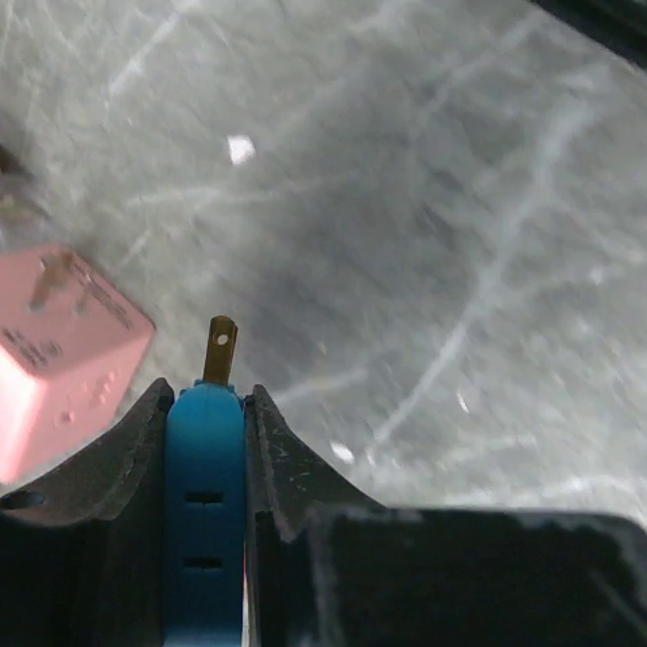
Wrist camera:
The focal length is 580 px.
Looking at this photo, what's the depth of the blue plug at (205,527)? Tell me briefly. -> The range from the camera to the blue plug at (205,527) is 4.1 inches.
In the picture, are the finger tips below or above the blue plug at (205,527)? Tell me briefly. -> The finger tips appear above the blue plug at (205,527) in the picture.
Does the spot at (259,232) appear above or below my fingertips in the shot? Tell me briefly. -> In the shot, the spot at (259,232) is above the fingertips.
